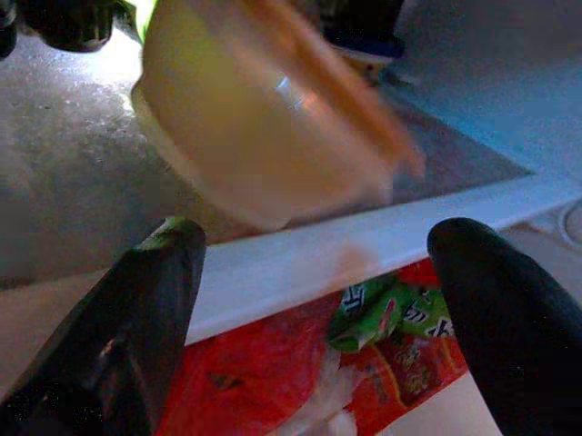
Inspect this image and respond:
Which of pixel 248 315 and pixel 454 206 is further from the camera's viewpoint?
pixel 454 206

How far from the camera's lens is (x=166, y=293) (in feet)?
0.239

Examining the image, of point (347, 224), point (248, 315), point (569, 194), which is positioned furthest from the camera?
point (569, 194)

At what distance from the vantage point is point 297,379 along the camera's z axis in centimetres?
25.3

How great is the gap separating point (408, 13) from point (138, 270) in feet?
1.489

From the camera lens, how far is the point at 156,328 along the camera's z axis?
68 mm

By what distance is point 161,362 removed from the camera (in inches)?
2.78

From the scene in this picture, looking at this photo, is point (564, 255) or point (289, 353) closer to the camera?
point (289, 353)

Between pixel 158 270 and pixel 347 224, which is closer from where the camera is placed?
pixel 158 270

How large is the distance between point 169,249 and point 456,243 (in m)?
0.068

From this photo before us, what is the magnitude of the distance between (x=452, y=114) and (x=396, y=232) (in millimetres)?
264

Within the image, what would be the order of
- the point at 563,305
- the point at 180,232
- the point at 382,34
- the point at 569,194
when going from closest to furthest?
the point at 563,305, the point at 180,232, the point at 569,194, the point at 382,34

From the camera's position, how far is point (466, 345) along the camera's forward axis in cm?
8.3

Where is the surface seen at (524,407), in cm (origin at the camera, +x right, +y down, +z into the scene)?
(4.0, 3.3, 6.3)

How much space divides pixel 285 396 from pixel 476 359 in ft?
0.648

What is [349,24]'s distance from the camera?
381mm

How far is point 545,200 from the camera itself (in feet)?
0.899

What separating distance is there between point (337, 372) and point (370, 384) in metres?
0.052

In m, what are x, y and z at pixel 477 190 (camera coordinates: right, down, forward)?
(0.128, -0.019, 0.257)

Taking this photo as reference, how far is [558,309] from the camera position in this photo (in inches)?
2.39

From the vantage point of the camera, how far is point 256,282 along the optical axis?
0.454ft

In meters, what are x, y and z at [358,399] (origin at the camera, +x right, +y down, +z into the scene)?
(0.055, 0.154, 0.313)
